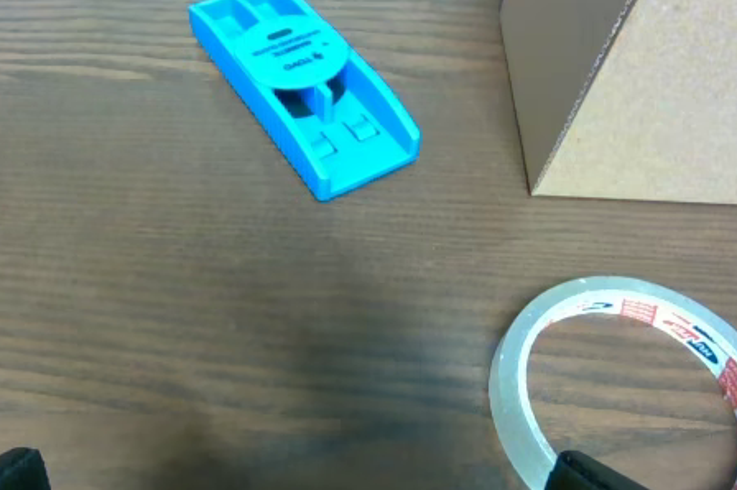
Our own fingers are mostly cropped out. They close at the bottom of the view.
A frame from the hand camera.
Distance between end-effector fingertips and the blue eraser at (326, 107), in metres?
roughly 0.188 m
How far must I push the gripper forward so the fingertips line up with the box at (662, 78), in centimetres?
roughly 11.8 cm
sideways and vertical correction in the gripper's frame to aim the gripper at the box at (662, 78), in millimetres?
124 mm right, then 58 mm up
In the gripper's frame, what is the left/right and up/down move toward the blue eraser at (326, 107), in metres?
0.016 m right, then 0.040 m up
